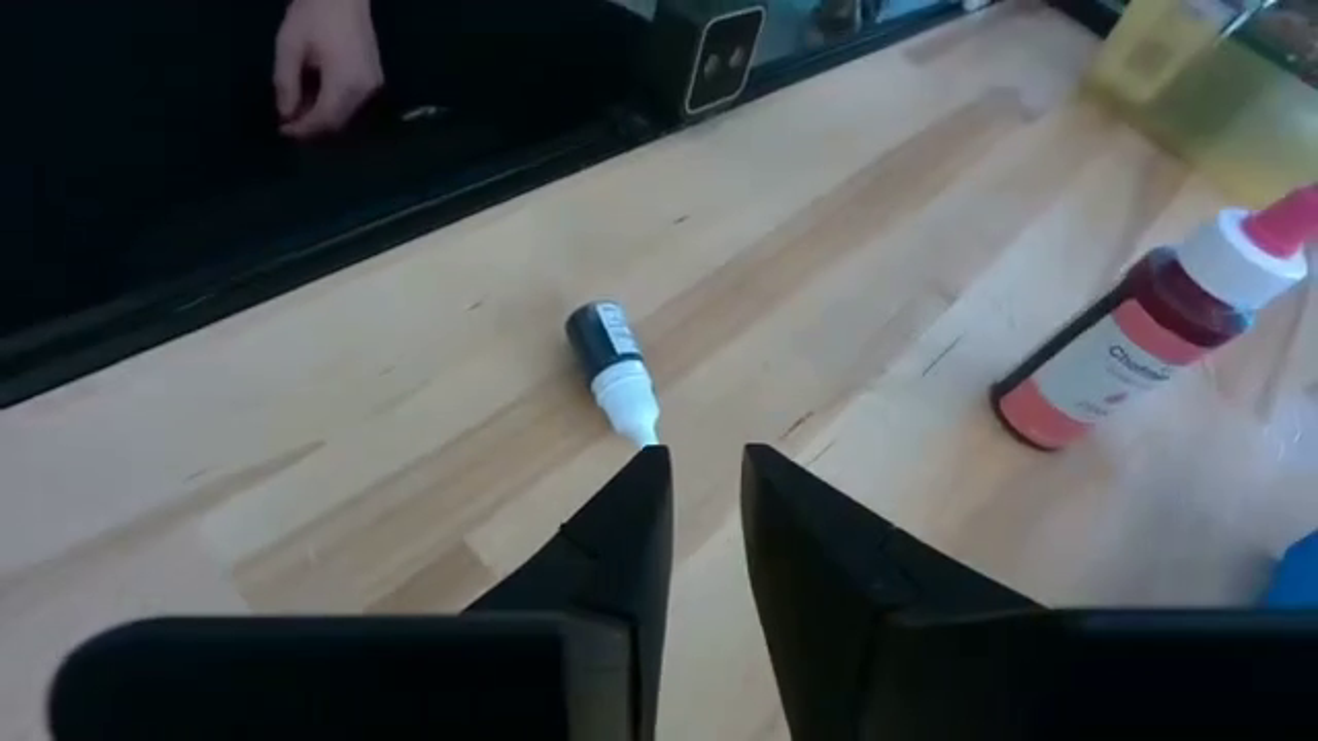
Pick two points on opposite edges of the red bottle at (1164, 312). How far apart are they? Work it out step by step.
Physical size: about 3.3 cm
Endpoints: (1134, 265), (1194, 359)
Size in the image = sqrt((1194 - 1134)^2 + (359 - 265)^2) = 112 px
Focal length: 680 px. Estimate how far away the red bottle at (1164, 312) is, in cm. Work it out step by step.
Distance = focal length * physical size / size in the image = 680 * 3.3 / 112 = 20.0 cm
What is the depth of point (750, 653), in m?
0.18
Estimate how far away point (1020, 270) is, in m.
0.32
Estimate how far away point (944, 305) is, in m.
0.29
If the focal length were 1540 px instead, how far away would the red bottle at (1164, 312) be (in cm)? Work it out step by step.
Distance = focal length * physical size / size in the image = 1540 * 3.3 / 112 = 45.4 cm
